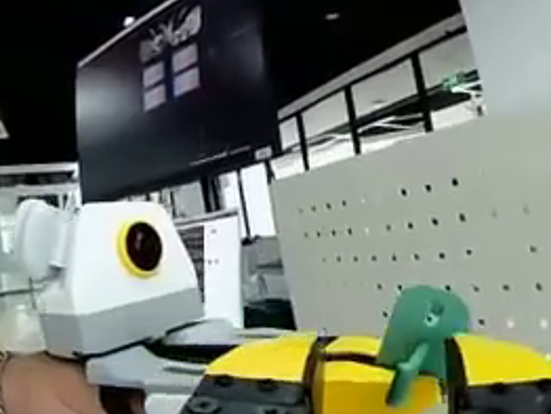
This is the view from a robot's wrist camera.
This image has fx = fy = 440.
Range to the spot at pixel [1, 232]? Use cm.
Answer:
Approximately 565.1 centimeters.
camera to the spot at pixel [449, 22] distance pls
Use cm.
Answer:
Approximately 339.4 centimeters.
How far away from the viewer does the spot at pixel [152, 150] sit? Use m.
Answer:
Approximately 0.830 meters.
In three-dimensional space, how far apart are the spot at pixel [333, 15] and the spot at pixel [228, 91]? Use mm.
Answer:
Approximately 3178 millimeters.
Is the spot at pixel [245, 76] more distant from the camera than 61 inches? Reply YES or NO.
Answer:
NO.
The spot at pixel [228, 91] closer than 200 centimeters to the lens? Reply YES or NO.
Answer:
YES.
